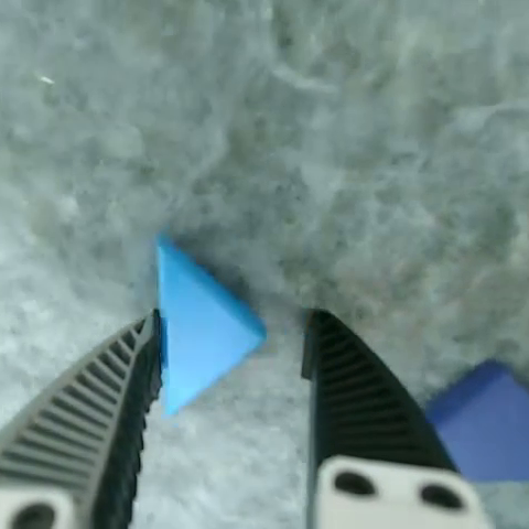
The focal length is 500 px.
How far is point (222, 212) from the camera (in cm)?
11.0
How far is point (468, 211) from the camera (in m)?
0.11
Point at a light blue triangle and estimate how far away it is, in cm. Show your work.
Location: (197, 324)
Endpoints: (162, 325), (262, 320)
Apparent span = sqrt((262 - 162)**2 + (325 - 320)**2) = 100 px
Real span ~ 2.4 cm
Distance from the camera = focal length * real span / apparent span = 500 * 2.4 / 100 = 12.0 cm
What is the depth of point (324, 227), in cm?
11.2
